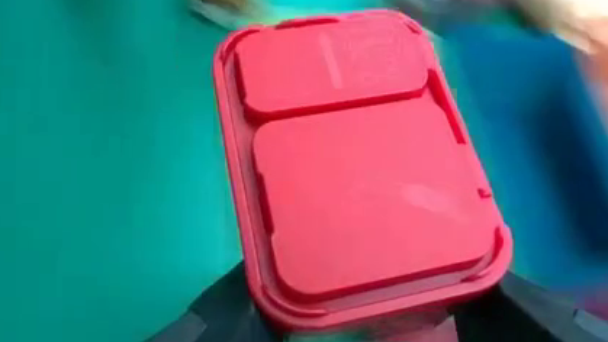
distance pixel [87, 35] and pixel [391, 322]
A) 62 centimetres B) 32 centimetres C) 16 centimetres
B
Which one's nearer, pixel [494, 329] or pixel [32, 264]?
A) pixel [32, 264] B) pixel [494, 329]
B
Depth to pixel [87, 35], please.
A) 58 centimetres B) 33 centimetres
B
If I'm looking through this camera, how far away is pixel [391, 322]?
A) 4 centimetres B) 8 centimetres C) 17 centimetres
B
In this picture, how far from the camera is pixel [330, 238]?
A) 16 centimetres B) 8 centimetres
B
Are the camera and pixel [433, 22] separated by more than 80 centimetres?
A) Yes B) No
B
